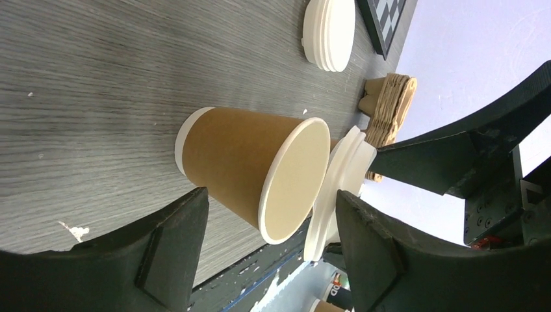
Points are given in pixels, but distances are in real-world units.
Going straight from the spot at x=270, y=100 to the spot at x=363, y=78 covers 32 cm.
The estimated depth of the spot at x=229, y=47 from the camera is 22 cm.
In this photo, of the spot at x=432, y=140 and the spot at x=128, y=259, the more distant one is the spot at x=432, y=140.
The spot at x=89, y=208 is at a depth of 17 cm.
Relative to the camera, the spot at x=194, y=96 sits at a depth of 21 cm.
